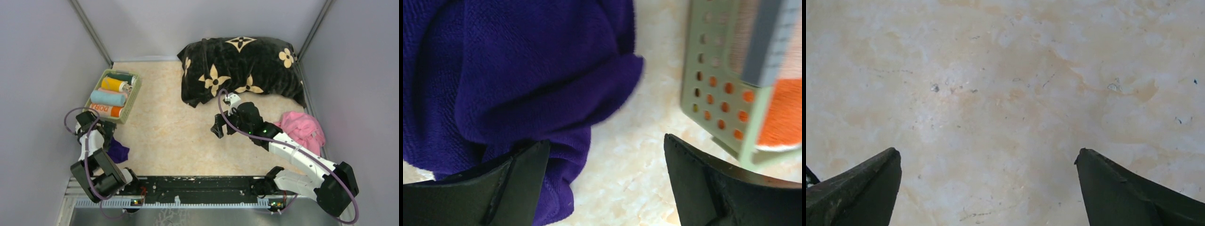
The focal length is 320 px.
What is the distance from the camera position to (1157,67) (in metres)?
0.265

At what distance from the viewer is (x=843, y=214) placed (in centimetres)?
9.1

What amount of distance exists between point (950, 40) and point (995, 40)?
0.048 metres

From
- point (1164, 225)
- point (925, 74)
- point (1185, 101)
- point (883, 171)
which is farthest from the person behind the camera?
point (925, 74)

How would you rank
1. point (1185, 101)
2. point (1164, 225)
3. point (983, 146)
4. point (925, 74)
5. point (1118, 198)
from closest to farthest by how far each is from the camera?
point (1164, 225)
point (1118, 198)
point (1185, 101)
point (983, 146)
point (925, 74)

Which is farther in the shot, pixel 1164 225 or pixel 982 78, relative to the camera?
pixel 982 78

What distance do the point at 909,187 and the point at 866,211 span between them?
0.723 ft

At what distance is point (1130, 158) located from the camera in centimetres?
26.4

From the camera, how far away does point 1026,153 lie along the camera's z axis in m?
0.288

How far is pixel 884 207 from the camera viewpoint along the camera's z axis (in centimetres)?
12.4

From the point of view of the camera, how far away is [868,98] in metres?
0.342

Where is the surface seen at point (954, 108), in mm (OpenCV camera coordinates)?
(-50, -5, 313)

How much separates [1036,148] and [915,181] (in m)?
0.127

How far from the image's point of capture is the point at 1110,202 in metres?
0.110

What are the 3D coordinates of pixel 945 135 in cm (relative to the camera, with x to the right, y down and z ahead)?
(-5.9, 2.2, 31.3)

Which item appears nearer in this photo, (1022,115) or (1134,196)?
(1134,196)

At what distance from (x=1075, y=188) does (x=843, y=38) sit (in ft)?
0.991

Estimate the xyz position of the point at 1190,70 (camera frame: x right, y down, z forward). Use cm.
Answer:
(15.0, -3.5, 25.8)

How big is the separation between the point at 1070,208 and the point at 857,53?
10.98 inches

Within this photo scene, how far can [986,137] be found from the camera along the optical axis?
0.300 m

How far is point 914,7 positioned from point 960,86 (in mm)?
104

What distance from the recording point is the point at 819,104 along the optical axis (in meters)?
0.360

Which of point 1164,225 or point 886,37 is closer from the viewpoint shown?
point 1164,225
